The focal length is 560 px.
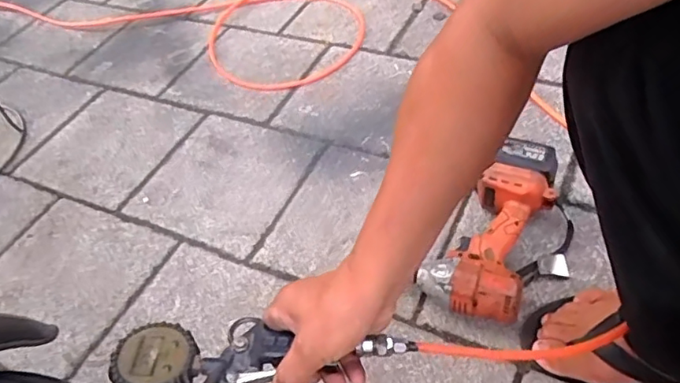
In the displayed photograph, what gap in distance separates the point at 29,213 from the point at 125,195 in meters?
0.147

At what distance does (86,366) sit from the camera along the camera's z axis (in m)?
0.717

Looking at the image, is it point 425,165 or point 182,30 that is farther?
point 182,30

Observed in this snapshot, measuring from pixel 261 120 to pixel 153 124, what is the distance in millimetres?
197

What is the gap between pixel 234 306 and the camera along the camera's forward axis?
0.748m

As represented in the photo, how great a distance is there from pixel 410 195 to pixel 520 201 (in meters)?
0.326

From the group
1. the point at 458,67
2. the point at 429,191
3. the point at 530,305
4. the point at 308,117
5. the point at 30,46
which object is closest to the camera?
the point at 458,67

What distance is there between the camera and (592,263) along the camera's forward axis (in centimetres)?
70.6

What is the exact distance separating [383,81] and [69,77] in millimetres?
630

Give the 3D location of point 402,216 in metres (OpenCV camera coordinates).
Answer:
(0.051, 0.020, 0.455)

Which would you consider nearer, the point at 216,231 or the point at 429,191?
the point at 429,191

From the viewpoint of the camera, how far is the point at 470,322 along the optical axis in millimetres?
685

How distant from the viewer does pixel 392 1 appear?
3.910ft

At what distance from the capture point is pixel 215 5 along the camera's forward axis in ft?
4.089

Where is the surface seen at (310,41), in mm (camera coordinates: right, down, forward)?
(-60, -303, 1126)

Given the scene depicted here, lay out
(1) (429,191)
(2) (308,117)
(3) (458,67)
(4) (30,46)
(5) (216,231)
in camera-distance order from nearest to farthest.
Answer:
(3) (458,67), (1) (429,191), (5) (216,231), (2) (308,117), (4) (30,46)

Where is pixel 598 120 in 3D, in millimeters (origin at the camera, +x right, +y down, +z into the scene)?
(172, -47, 363)

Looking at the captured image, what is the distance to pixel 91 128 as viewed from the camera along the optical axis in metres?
1.025

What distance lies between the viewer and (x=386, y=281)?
0.467 meters

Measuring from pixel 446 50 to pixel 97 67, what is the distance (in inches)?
36.58

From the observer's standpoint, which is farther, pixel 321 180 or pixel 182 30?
pixel 182 30

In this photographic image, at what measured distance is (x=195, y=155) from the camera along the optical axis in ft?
3.108

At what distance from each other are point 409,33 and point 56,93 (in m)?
0.695
